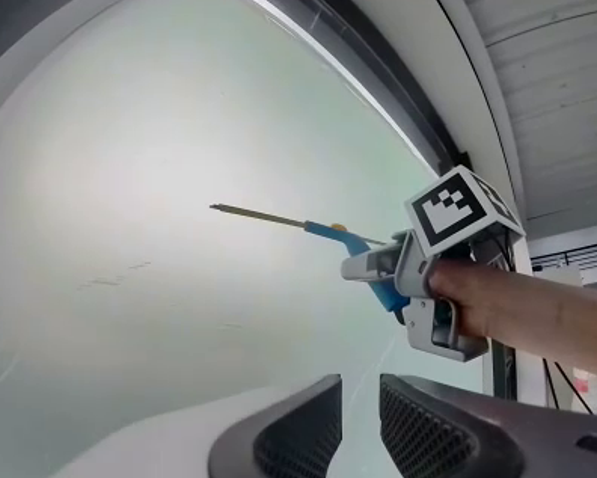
How far apart are the point at [211, 235] and the point at [427, 398] in real space, point to point?
approx. 25.8 centimetres
how far away is the point at [211, 235] from the camera in this shot
approx. 26.6 centimetres
Find the distance between the point at [299, 97] and the camera.
approx. 43.8 centimetres
Give me the depth of the point at [309, 153].
approx. 40.9 centimetres
